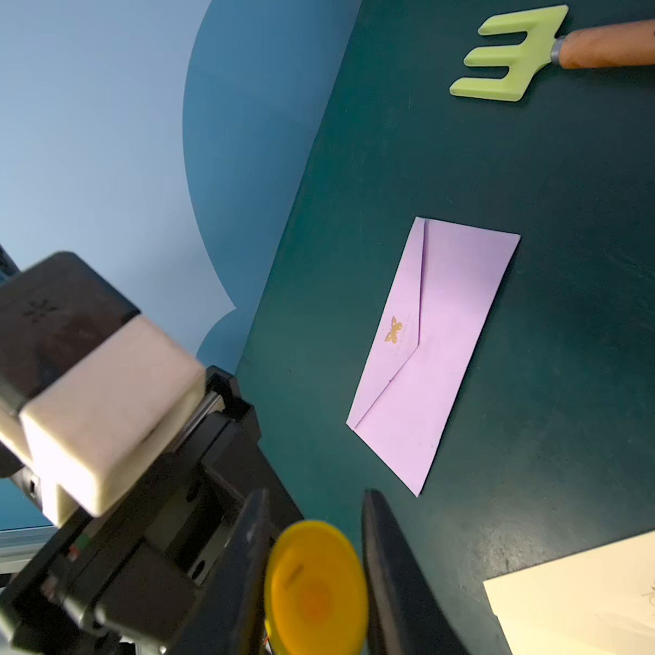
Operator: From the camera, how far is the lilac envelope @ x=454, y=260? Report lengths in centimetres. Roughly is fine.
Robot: 33 cm.
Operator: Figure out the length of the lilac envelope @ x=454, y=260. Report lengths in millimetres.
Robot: 220 mm.
